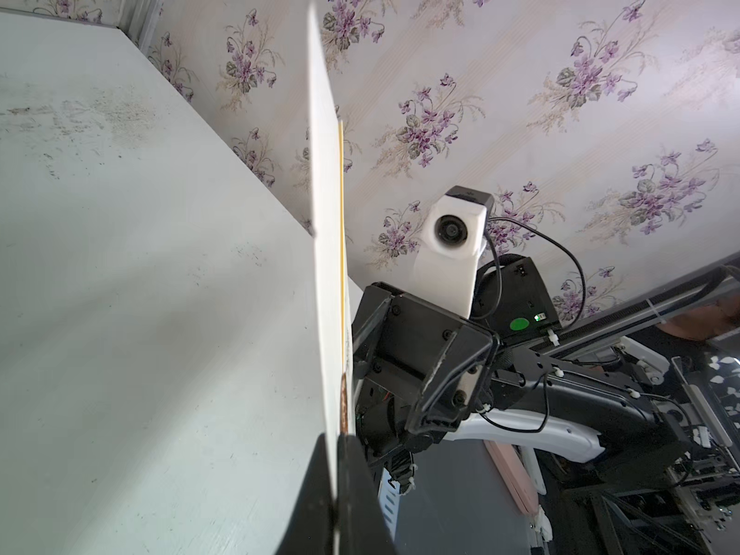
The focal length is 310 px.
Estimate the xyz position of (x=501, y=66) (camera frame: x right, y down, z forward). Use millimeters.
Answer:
(210, -321, 520)

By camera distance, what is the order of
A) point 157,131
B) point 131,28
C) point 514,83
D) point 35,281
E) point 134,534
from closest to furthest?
1. point 134,534
2. point 35,281
3. point 157,131
4. point 514,83
5. point 131,28

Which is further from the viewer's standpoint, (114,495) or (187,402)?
(187,402)

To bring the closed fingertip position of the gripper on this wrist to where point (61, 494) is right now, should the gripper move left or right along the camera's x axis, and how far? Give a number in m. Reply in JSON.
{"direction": "left", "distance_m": 0.230}

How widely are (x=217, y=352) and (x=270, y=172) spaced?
43.4cm

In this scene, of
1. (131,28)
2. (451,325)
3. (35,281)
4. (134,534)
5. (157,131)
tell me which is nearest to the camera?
(451,325)

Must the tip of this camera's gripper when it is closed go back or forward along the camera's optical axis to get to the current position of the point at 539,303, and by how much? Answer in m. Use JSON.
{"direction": "forward", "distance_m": 0.183}

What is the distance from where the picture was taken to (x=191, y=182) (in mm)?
474

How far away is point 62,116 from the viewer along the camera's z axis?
367 mm

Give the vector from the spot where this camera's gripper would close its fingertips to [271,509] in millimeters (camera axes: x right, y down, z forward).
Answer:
(-100, 187, 237)

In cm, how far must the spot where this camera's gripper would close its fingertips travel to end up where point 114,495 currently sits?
28.1

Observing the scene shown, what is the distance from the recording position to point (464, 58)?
526mm

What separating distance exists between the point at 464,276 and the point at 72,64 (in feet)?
2.01

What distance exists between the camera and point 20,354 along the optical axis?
0.24 meters

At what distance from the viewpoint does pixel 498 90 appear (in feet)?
1.75

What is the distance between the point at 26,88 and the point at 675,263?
1.02 metres

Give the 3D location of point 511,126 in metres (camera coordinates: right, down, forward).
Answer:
(0.239, -0.242, 0.554)

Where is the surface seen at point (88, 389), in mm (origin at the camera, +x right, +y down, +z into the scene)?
(-256, 95, 262)

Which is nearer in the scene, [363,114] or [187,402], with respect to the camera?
[187,402]

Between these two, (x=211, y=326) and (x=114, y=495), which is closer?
(x=114, y=495)

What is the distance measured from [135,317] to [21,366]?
9.4cm

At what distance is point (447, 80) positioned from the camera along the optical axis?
54.2 cm

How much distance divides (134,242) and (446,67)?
53.8cm

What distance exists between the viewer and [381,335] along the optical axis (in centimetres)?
22.5

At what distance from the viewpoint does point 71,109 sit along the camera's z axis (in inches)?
15.02

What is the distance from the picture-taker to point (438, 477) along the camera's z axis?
0.57m

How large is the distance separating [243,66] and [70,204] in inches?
16.72
